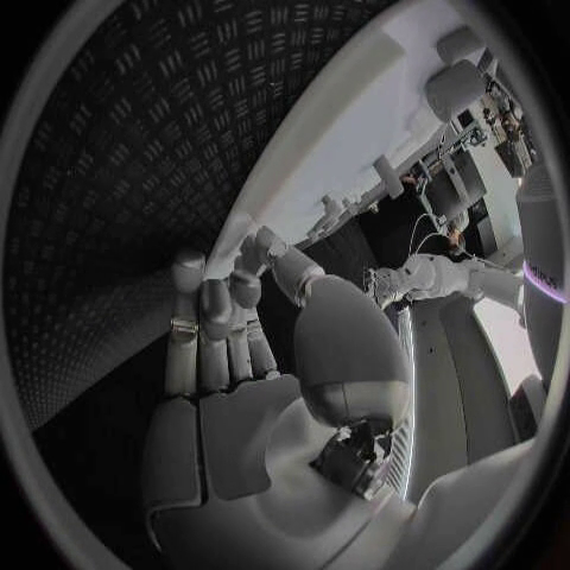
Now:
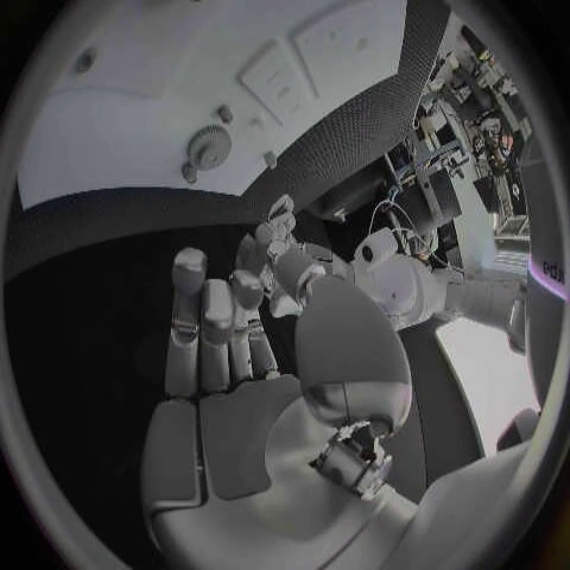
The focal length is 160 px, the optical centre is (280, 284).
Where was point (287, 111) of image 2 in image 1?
[371, 188]
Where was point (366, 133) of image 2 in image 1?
[407, 165]
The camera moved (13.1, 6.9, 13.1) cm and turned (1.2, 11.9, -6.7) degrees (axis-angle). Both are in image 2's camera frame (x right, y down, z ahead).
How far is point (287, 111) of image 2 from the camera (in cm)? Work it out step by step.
Same point in image 1: (371, 188)
Lens distortion: too large to triangulate
Estimated depth ≈ 17.8 cm
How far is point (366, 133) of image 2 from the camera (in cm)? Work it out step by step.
Same point in image 1: (407, 165)
Lens distortion: too large to triangulate
Estimated depth ≈ 31.7 cm
